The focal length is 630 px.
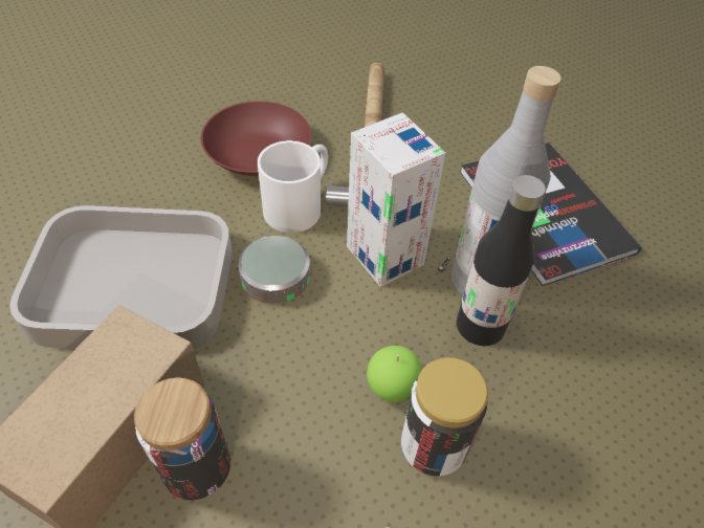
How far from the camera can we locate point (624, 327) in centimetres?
75.3

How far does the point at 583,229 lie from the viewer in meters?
0.833

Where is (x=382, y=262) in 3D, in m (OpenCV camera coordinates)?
(0.037, -0.002, 0.742)

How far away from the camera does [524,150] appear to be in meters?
0.603

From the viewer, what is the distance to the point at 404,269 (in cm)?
78.5

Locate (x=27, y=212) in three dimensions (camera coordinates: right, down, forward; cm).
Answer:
(-42.6, -6.8, 84.0)

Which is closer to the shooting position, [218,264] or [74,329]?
[74,329]

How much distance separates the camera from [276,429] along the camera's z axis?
2.166 feet

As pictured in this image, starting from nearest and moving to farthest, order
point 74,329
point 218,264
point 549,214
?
1. point 74,329
2. point 218,264
3. point 549,214

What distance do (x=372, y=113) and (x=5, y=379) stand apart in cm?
60.0

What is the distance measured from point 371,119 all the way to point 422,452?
0.531 metres

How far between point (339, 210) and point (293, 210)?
8.5 centimetres

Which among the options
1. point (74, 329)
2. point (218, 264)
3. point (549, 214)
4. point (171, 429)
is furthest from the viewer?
point (549, 214)

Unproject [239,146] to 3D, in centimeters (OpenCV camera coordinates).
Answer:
(-16.6, -17.4, 93.0)

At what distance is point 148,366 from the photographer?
1.969ft

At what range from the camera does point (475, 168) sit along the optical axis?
903mm

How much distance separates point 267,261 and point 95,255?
0.222 m

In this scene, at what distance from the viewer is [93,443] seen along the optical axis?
55.2cm

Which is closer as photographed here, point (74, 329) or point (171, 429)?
point (171, 429)

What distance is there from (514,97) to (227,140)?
1.562 feet

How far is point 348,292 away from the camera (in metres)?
0.773

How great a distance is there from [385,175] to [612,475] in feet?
1.276
